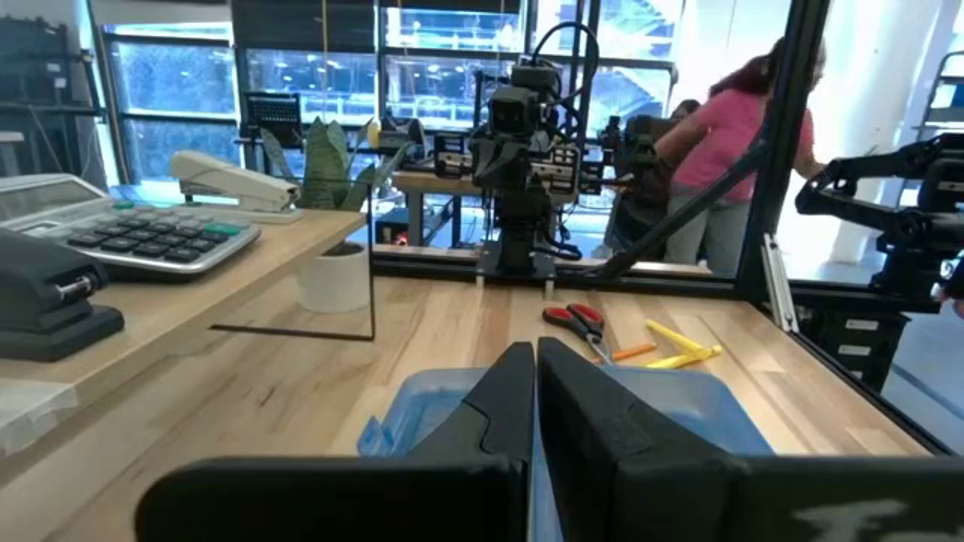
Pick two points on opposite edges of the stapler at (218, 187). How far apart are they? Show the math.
Actual size ≈ 12.2 cm
Edge pixels: (168, 171), (300, 215)
Size in pixels = √((300 - 168)² + (215 - 171)²) = 139 px
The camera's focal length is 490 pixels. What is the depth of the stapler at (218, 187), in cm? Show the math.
Distance = focal length · actual size / size in pixels = 490 · 12.2 / 139 = 43.0 cm
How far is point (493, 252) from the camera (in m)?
0.83
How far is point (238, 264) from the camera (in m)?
0.33
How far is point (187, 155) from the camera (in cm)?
44.7
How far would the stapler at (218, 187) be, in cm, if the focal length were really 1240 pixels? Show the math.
Distance = focal length · actual size / size in pixels = 1240 · 12.2 / 139 = 108.8 cm
